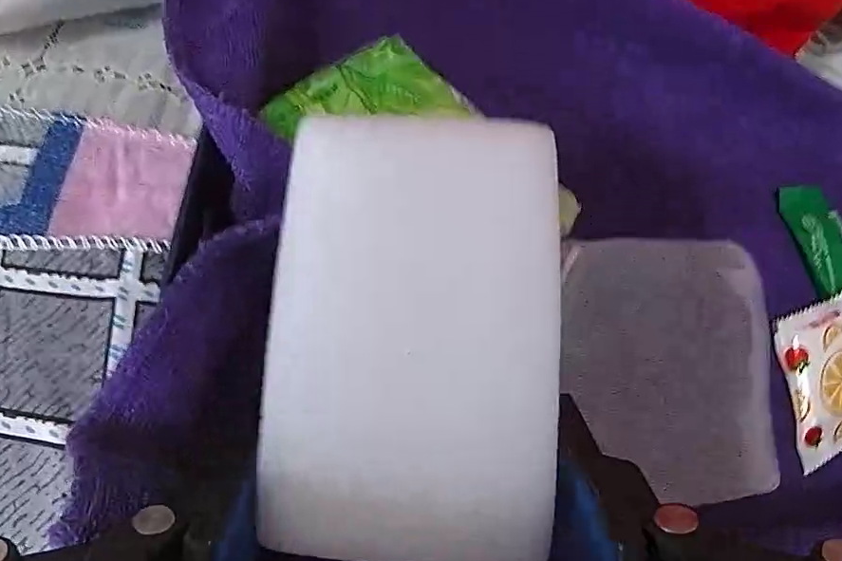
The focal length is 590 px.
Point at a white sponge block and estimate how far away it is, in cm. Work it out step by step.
Pixel: (413, 341)
Endpoints: (267, 333), (559, 343)
Size in pixels = sqrt((559 - 267)^2 + (343 - 333)^2) = 292 px
Real size: about 5.0 cm
Depth = focal length * real size / size in pixels = 590 * 5.0 / 292 = 10.1 cm
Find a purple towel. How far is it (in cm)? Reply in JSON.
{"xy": [518, 55], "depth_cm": 19.4}
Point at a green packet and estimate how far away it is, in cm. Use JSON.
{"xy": [356, 88], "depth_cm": 14.8}
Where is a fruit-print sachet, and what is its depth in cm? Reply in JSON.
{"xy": [836, 377], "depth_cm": 18.6}
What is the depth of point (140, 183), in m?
0.151
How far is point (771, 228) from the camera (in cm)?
21.1
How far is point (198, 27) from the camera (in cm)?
13.1
